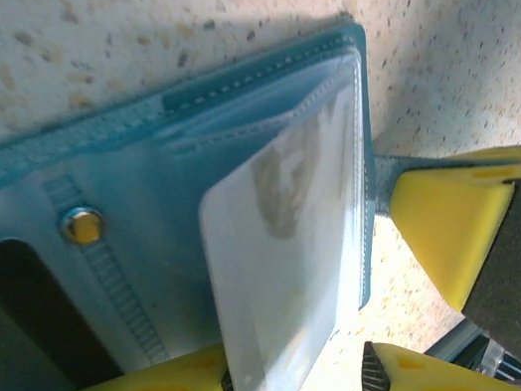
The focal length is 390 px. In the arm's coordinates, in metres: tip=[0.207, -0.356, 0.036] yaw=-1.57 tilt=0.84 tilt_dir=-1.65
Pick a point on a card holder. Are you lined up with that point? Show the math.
Card holder: at (122, 150)
Spot straight below the gripper: (287, 347)
Error right in the picture ≈ -0.021 m
Error up in the picture ≈ 0.054 m
Picture right, in the arm's axes = (cos(yaw), sin(yaw)) = (cos(-1.57), sin(-1.57)) = (0.001, -1.000)
Picture up, in the arm's axes = (-sin(yaw), cos(yaw)) = (1.000, 0.001)
Move = error right * picture right + error up * picture up = -0.021 * (0.001, -1.000) + 0.054 * (1.000, 0.001) = (0.054, 0.021) m
New position = tip + move = (0.207, -0.356) + (0.054, 0.021) = (0.261, -0.335) m
Length of the move = sqrt(0.054^2 + 0.021^2) = 0.058 m
Lined up (within 0.02 m)? 0.058 >= 0.02, so no
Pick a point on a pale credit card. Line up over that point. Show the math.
Pale credit card: at (281, 270)
Spot straight below the gripper: (287, 347)
Error right in the picture ≈ 0.001 m
Error up in the picture ≈ 0.023 m
Picture right, in the arm's axes = (cos(yaw), sin(yaw)) = (cos(-1.57), sin(-1.57)) = (0.001, -1.000)
Picture up, in the arm's axes = (-sin(yaw), cos(yaw)) = (1.000, 0.001)
Move = error right * picture right + error up * picture up = 0.001 * (0.001, -1.000) + 0.023 * (1.000, 0.001) = (0.023, -0.001) m
New position = tip + move = (0.207, -0.356) + (0.023, -0.001) = (0.230, -0.357) m
Length of the move = sqrt(0.023^2 + (-0.001)^2) = 0.023 m
Lined up before the move (within 0.02 m)? 0.023 >= 0.02, so no
